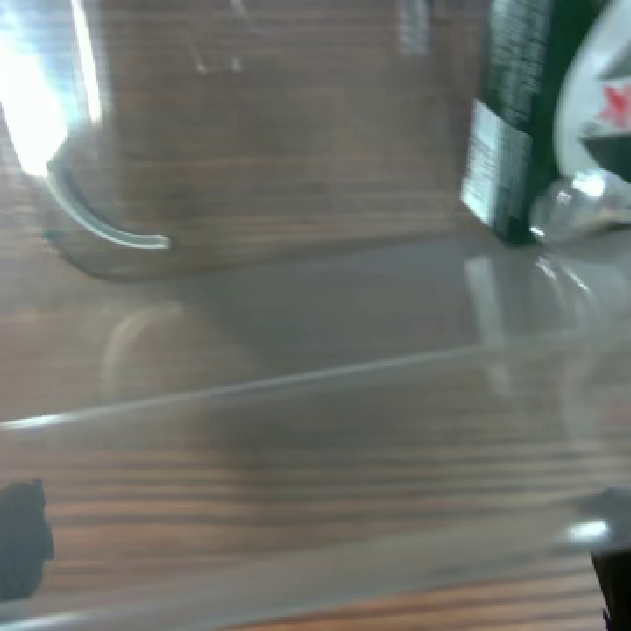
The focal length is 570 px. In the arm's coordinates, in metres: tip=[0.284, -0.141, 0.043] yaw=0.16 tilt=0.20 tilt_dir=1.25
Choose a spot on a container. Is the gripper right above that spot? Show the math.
Container: at (319, 430)
Where the gripper would land: (299, 387)
Offset right in the image ~ 0.005 m
Offset up in the image ~ -0.013 m
Image right, in the arm's axes = (cos(yaw), sin(yaw)) = (cos(0.16), sin(0.16)) = (0.987, 0.159)
Image up, in the arm's axes = (-sin(yaw), cos(yaw)) = (-0.159, 0.987)
Move = offset right * image right + offset up * image up = 0.005 * (0.987, 0.159) + (-0.013) * (-0.159, 0.987) = (0.007, -0.012) m
New position = tip + move = (0.284, -0.141) + (0.007, -0.012) = (0.291, -0.153) m
Distance to move = sqrt(0.007**2 + (-0.012)**2) = 0.014 m
Lined up (within 0.02 m)? 0.014 < 0.02, so yes
